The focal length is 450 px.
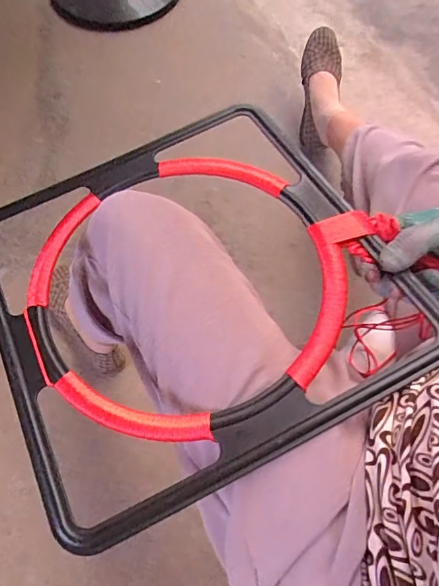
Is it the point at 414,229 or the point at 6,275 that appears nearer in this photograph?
the point at 414,229

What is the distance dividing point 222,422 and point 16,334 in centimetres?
19.0

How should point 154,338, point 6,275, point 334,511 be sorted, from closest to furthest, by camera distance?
point 334,511 < point 154,338 < point 6,275

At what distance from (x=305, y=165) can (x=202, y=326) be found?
199mm

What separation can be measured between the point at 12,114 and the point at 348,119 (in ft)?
2.578

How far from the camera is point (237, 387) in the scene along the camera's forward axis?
34.4 cm

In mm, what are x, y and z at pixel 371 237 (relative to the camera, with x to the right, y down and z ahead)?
(129, -48, 400)

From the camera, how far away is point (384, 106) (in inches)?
42.21

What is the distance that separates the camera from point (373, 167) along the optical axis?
71.4 cm

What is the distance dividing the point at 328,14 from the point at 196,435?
1.217 metres

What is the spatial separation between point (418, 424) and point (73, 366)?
69.1 cm

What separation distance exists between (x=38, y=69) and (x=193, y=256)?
1.031 meters

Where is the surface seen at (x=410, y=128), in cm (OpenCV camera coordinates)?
(43.8, -37.9, 108.4)

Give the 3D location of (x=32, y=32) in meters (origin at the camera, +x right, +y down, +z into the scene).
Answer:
(-0.506, -0.705, 1.189)

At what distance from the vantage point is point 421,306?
0.364 m

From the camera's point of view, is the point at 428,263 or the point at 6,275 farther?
the point at 6,275

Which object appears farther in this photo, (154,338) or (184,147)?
(184,147)

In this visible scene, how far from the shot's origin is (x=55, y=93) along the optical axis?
3.594 ft

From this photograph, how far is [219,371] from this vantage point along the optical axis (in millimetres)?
346

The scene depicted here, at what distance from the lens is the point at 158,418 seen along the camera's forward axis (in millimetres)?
340

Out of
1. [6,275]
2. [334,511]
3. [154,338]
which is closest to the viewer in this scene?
[334,511]

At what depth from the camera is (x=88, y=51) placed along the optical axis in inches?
44.62

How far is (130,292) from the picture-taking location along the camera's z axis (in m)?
0.385
